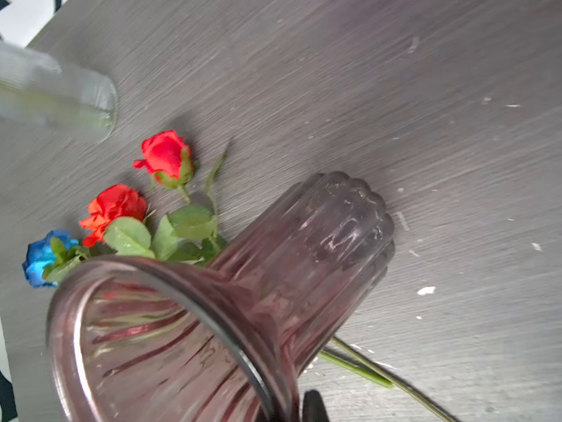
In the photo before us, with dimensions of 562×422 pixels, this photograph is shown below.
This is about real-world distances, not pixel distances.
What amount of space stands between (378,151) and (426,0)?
0.12 metres

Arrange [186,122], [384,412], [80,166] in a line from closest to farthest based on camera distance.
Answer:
[384,412]
[186,122]
[80,166]

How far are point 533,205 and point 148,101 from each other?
0.42 m

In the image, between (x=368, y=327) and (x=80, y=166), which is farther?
(x=80, y=166)

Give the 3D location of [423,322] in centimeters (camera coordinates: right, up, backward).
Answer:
(12.0, -8.8, -25.3)

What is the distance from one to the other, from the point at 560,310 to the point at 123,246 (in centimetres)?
41.4

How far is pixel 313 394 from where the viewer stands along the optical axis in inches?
3.45

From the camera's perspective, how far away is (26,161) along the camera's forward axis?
0.55 meters

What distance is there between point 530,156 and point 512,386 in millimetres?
162

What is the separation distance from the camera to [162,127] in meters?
0.40

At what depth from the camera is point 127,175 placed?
43.0 centimetres

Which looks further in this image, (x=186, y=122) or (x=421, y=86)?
(x=186, y=122)

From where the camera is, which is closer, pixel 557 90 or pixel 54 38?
pixel 557 90

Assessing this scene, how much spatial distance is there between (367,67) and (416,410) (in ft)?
0.93

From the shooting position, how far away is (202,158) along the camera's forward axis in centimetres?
37.1

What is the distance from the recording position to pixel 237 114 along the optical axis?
34.8 cm

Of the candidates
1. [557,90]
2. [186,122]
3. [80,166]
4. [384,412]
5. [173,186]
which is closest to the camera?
[557,90]

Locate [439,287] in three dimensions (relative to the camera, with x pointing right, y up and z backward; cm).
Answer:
(13.0, -6.0, -24.8)

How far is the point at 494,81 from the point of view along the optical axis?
235 millimetres

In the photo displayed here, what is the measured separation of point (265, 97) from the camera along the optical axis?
1.087 feet

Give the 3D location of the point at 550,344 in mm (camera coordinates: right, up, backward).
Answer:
(194, -90, -212)

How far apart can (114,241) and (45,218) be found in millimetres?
251

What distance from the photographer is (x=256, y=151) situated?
336 millimetres
